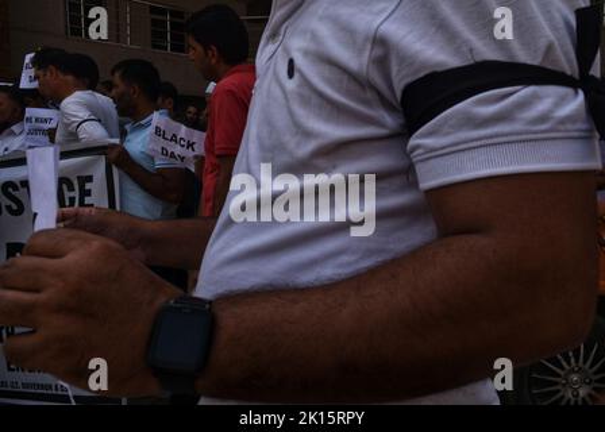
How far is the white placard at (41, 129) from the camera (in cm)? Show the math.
Endpoints: (40, 108), (40, 146)
Physical span: about 24.9 cm
Span in the image = 146 - 108 = 38 px
Focal length: about 740 px
Distance = focal length * physical span / span in the image = 740 * 24.9 / 38 = 484.9 cm
